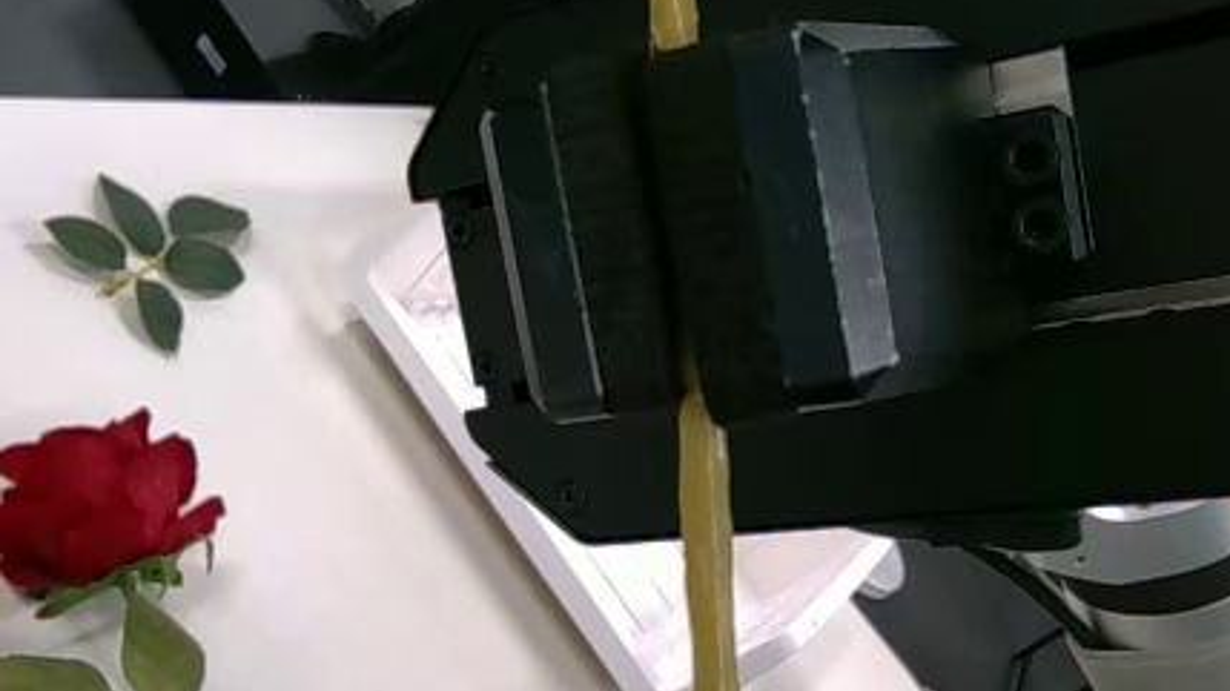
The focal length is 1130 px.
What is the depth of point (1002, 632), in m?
3.500
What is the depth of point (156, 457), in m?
0.468
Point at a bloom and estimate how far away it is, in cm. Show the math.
Pixel: (78, 503)
Endpoints: (86, 429), (118, 568)
Size in pixels = √((118 - 86)² + (568 - 429)²) = 143 px
Physical size ≈ 5.9 cm
Depth = focal length · physical size / size in pixels = 1130 · 5.9 / 143 = 46.6 cm
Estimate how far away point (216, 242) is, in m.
0.681
